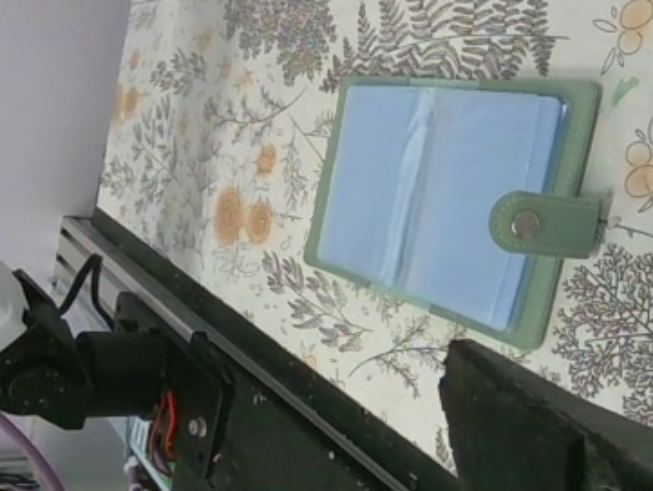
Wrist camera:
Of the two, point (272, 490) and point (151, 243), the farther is point (151, 243).
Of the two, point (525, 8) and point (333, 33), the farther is point (333, 33).
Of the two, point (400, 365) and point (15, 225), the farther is point (15, 225).
